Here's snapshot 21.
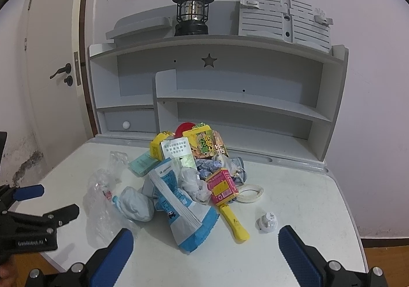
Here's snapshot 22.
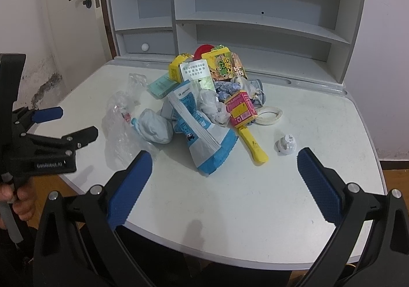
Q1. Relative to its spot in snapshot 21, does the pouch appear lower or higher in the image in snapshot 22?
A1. Higher

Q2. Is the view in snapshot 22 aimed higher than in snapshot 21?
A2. No

